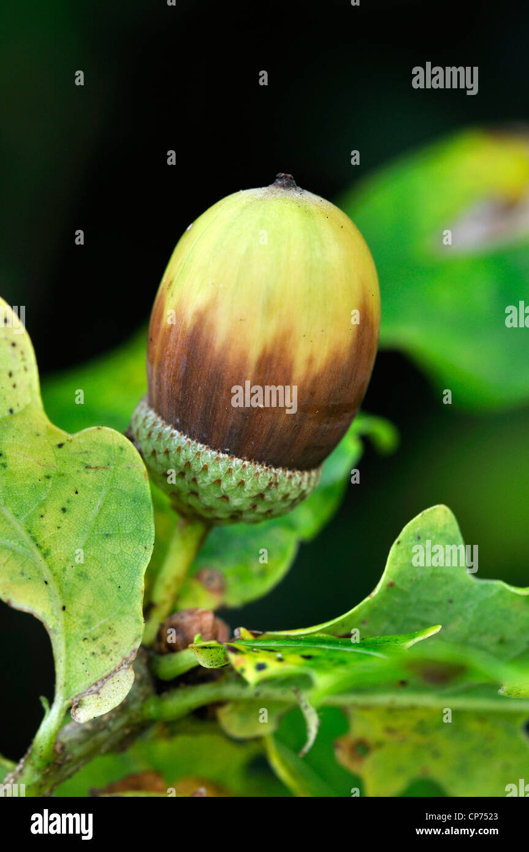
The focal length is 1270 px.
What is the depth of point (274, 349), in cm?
9.9
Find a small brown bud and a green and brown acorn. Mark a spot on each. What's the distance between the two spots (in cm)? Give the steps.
Small brown bud: pixel (189, 629), depth ≈ 11.2 cm
Green and brown acorn: pixel (255, 353), depth ≈ 9.9 cm
Difference across the image ≈ 2.4 cm
Depth difference = 11.2 - 9.9 = 1.3 cm
Distance = sqrt(difference across the image^2 + depth difference^2) = sqrt(2.4^2 + 1.3^2) = 2.7 cm
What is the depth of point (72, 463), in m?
0.104
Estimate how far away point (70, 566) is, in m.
0.104
